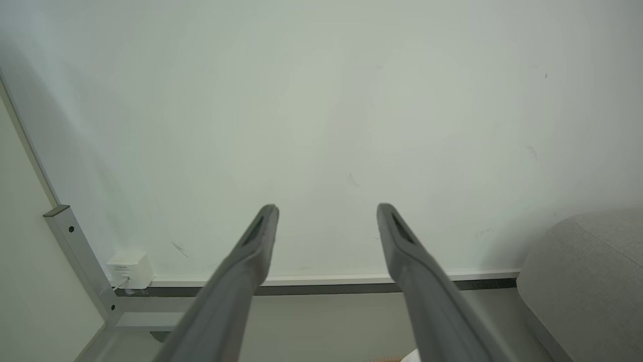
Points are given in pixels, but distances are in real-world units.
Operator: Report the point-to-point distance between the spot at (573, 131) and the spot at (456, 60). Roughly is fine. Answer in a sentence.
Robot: The spot at (573, 131) and the spot at (456, 60) sit about 350 millimeters from each other.
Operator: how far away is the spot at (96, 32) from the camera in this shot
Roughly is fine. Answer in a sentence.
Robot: Measured from the camera, the spot at (96, 32) is 463 millimeters away.
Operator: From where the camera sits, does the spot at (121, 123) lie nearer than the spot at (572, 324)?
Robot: no
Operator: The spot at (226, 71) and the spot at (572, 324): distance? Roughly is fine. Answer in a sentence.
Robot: A string stretched from the spot at (226, 71) to the spot at (572, 324) would measure 854 millimeters.
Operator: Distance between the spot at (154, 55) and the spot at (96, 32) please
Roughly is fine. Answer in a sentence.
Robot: The Euclidean distance from the spot at (154, 55) to the spot at (96, 32) measures 122 millimeters.
